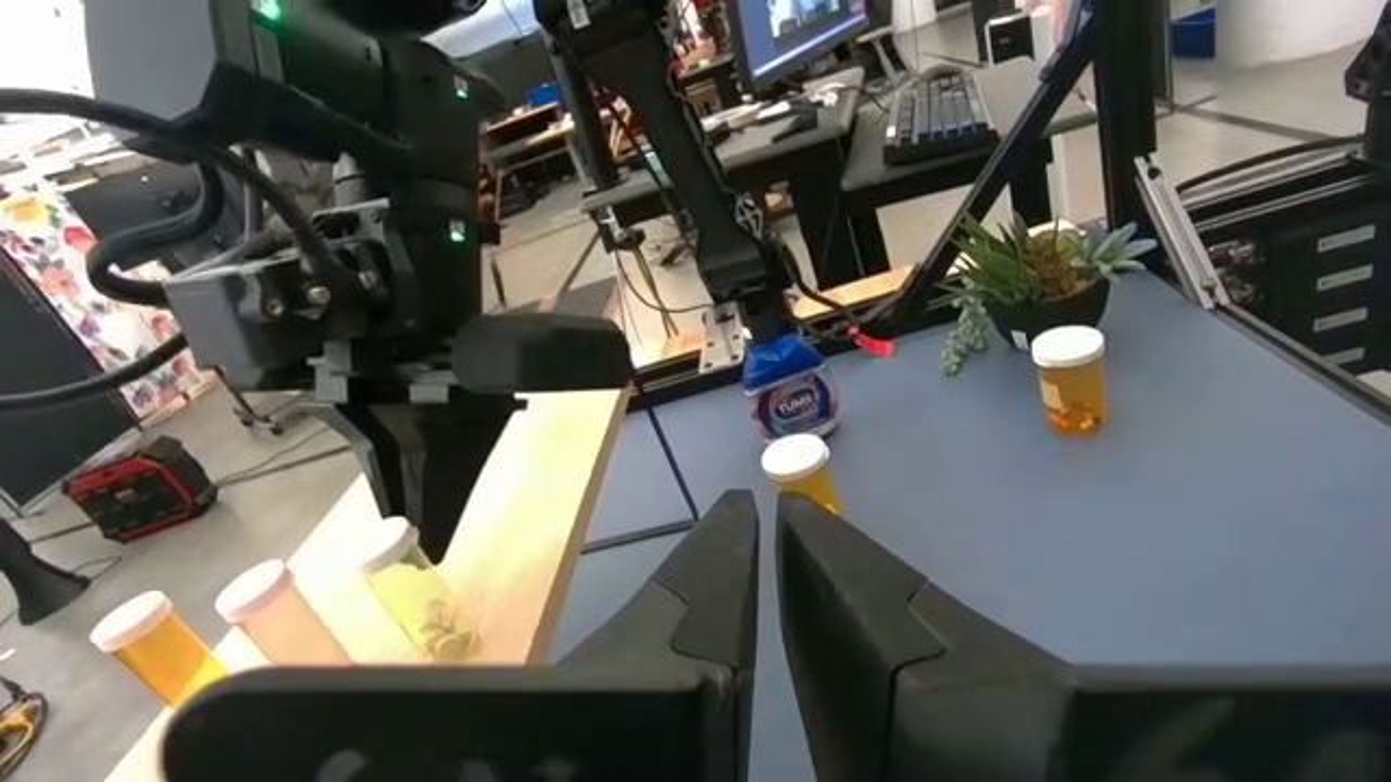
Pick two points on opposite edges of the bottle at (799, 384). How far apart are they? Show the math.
Actual size: about 7.0 cm
Endpoints: (749, 397), (831, 377)
Size in the image = sqrt((831 - 749)^2 + (397 - 377)^2) = 84 px
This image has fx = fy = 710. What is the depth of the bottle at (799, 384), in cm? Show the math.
Distance = focal length * actual size / size in the image = 710 * 7.0 / 84 = 59.2 cm
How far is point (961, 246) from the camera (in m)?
0.60
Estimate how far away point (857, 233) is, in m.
1.16
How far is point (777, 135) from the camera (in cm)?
110.6
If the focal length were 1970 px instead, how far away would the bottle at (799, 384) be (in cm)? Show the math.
Distance = focal length * actual size / size in the image = 1970 * 7.0 / 84 = 164.2 cm
